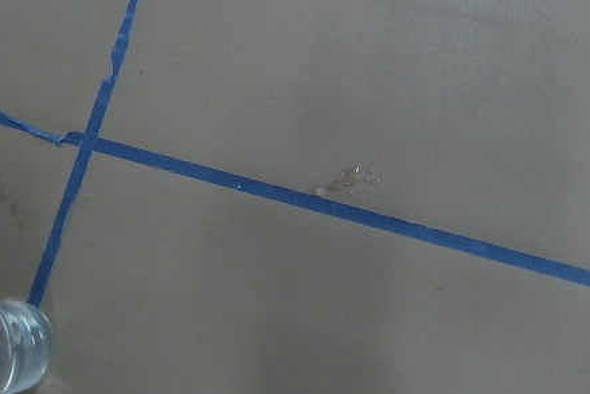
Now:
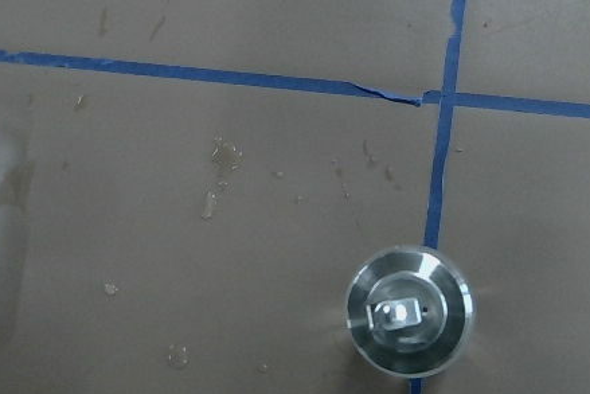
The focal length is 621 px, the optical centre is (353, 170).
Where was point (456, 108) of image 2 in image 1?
[93, 153]
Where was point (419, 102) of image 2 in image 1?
[60, 142]
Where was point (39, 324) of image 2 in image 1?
out of view
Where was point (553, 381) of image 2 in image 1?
out of view
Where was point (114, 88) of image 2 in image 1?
out of view
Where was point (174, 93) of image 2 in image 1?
out of view
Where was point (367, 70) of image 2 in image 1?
[18, 101]
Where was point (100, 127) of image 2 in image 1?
out of view
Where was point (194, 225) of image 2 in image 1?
out of view
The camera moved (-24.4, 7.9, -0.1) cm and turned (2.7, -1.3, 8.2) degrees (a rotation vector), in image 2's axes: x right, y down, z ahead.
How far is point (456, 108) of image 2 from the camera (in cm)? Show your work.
In image 1: (93, 153)
Lens distortion: small
With the camera's turn undone = (93, 153) rotated by (-2.7, 1.3, -8.2) degrees = (111, 218)
Parallax in x = 111 - 456 = -345 px
Pixels from centre = 111 - 353 = -242 px
Depth = (focal length · move right - pixels from centre · move ahead) / parallax = (621 · (-24.4) - (-242) · (-0.1)) / (-345) = (-15152.4 - 24.2) / (-345) = -15176.6 / (-345) = 44.0 cm
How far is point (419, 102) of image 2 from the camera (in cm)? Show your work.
In image 1: (60, 142)
Lens distortion: small
With the camera's turn undone = (60, 142) rotated by (-2.7, 1.3, -8.2) degrees = (78, 212)
Parallax in x = 78 - 419 = -341 px
Pixels from centre = 78 - 353 = -275 px
Depth = (focal length · move right - pixels from centre · move ahead) / parallax = (621 · (-24.4) - (-275) · (-0.1)) / (-341) = (-15152.4 - 27.5) / (-341) = -15179.9 / (-341) = 44.5 cm
